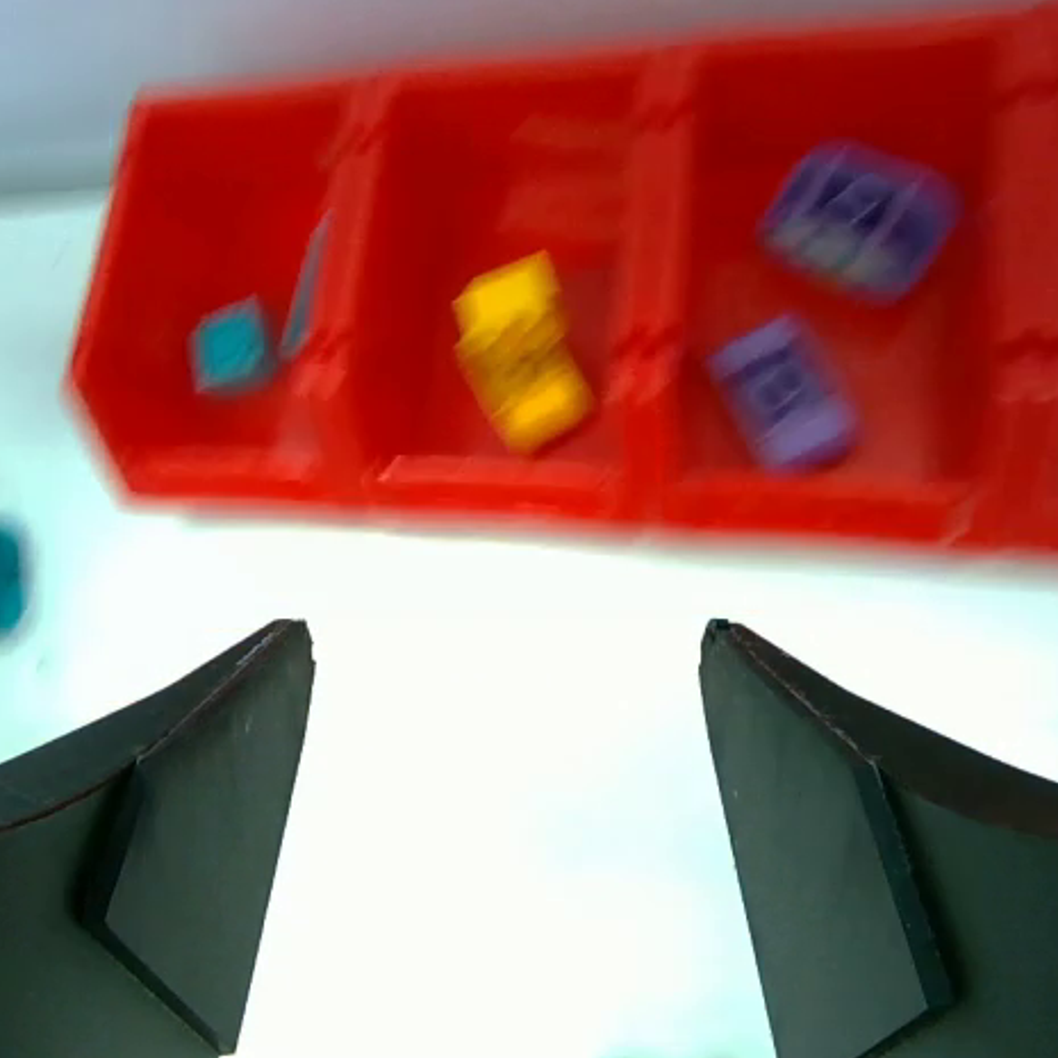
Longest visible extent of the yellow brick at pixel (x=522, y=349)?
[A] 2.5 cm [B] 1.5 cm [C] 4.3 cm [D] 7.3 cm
[D]
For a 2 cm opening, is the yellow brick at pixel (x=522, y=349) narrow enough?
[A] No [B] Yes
[A]
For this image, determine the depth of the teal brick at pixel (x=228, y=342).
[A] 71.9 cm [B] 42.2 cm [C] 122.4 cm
[B]
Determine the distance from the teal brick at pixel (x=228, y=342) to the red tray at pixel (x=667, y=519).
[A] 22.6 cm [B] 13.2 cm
[A]
